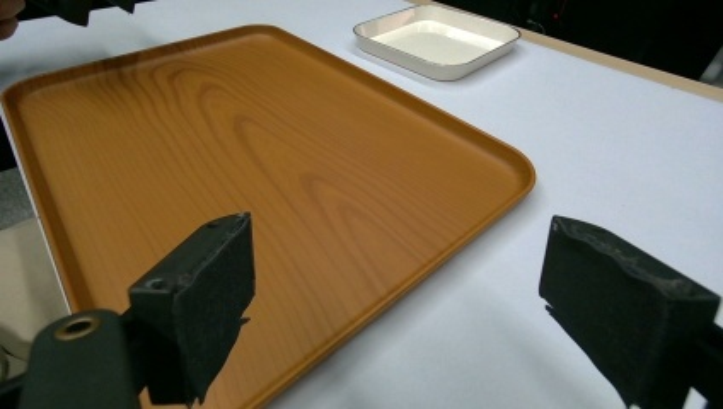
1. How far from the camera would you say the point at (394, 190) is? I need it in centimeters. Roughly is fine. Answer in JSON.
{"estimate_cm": 25}
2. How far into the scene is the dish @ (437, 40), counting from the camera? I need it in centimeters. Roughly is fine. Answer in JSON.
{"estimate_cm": 43}
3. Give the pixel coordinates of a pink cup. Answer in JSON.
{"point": null}
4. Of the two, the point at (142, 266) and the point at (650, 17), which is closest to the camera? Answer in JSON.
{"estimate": "point at (142, 266)"}
